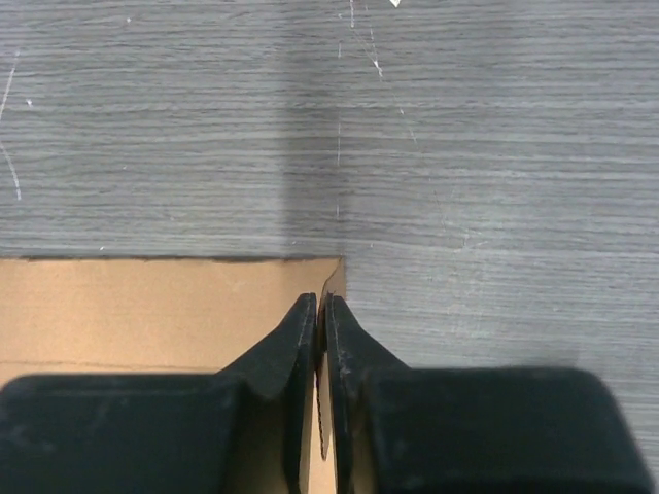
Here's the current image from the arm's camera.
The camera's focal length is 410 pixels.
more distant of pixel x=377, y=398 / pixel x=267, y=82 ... pixel x=267, y=82
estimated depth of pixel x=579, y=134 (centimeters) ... 15.1
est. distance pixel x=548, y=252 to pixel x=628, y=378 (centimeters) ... 7.7
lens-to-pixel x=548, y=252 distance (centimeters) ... 16.8
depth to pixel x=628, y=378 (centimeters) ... 18.5
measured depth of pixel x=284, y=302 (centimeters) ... 18.8
